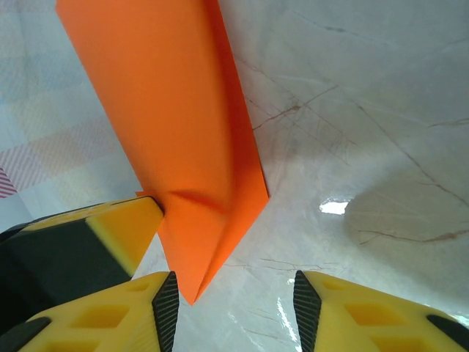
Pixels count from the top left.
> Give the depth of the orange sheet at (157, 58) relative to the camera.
10.9 cm
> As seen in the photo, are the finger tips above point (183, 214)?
no
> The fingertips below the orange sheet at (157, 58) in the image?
yes
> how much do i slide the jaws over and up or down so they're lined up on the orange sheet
left by 3.0 cm and up by 6.5 cm
